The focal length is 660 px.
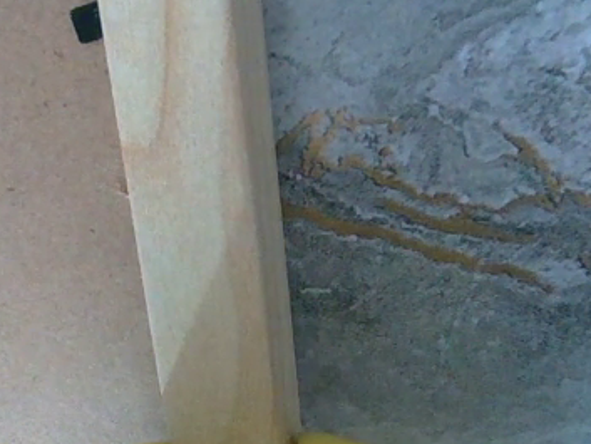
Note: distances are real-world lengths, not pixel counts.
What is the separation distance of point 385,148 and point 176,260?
30 millimetres

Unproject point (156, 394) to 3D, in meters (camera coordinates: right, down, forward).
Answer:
(-0.021, 0.027, 0.099)

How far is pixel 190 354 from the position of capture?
81mm

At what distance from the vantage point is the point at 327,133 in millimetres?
85

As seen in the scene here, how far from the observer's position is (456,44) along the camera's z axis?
7.9 cm

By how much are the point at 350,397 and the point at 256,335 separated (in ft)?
0.081

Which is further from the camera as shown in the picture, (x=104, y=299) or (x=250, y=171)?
(x=104, y=299)

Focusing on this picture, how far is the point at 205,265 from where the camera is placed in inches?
3.06

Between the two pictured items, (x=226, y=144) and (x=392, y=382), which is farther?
(x=392, y=382)

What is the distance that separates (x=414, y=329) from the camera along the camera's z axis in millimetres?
91

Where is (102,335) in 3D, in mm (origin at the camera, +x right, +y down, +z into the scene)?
(-29, 17, 97)

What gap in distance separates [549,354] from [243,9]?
5.9cm

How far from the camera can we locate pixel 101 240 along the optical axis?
3.65 inches

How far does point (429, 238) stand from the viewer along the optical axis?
0.087 m

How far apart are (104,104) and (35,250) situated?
25 millimetres

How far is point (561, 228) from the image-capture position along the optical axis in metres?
0.083

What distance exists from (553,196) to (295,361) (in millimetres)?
39

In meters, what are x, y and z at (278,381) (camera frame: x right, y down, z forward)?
(-0.002, 0.020, 0.082)

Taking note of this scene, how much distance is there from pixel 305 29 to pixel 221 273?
0.105 feet

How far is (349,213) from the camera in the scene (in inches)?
3.45
